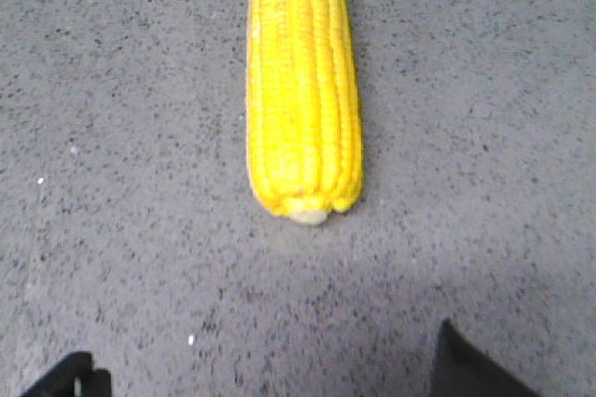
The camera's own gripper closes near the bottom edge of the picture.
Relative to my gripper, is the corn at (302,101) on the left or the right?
Right

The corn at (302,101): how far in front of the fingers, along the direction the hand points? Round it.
0.17 meters

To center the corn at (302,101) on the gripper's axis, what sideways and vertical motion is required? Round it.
Right by 0.02 meters, up by 0.03 meters

